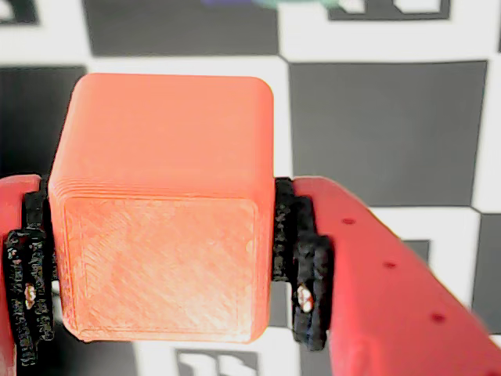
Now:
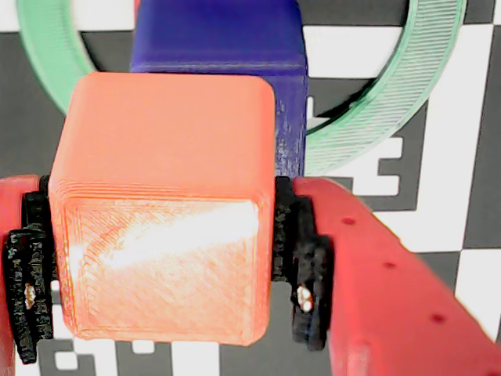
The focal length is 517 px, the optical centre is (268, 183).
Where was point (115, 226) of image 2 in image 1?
moved
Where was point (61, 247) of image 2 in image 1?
moved
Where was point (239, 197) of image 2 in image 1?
moved
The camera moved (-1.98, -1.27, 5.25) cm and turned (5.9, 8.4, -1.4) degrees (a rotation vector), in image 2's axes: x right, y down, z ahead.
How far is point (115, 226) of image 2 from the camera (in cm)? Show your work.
Match in image 1: it moved, so can't triangulate
Depth ≈ 10.5 cm
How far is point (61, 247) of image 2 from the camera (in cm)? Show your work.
Match in image 1: it moved, so can't triangulate
Depth ≈ 10.6 cm
